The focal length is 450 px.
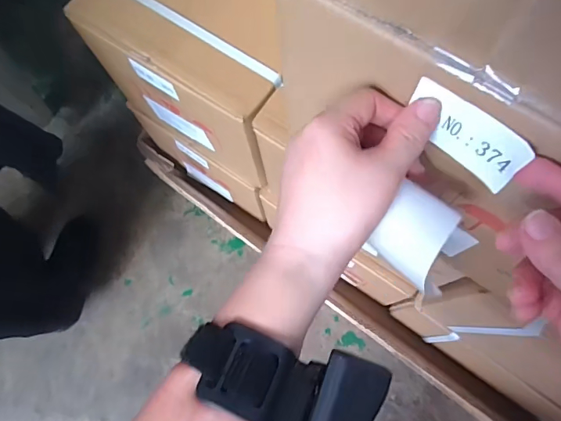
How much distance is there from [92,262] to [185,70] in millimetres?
697

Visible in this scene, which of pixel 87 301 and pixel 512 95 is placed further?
pixel 87 301

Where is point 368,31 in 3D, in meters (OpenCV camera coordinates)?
(0.046, -0.095, 0.237)

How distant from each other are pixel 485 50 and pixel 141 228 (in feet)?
3.327

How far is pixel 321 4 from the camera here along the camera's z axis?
241 millimetres

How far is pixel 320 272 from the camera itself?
22.2 cm

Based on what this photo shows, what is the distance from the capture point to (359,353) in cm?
101.7

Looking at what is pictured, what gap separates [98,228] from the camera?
108.1 centimetres

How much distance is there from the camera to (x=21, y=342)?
1002mm

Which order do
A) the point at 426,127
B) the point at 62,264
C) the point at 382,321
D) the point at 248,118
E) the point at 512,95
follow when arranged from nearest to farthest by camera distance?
the point at 512,95
the point at 426,127
the point at 248,118
the point at 382,321
the point at 62,264

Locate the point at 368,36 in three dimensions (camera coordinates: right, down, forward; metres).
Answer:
(0.047, -0.093, 0.239)

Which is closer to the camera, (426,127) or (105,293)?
(426,127)

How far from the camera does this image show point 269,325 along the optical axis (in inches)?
8.13

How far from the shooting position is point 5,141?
74.6 centimetres

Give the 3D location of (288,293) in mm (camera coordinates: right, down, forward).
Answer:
(3, 39, 213)

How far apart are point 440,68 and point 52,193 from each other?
0.820m

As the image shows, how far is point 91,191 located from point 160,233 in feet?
0.638

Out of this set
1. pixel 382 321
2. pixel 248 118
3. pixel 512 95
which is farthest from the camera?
pixel 382 321

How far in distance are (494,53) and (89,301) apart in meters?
1.040

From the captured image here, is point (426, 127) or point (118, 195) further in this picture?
point (118, 195)

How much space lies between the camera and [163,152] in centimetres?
90.2

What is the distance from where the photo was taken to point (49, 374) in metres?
1.005

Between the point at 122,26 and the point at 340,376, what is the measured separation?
1.632 feet
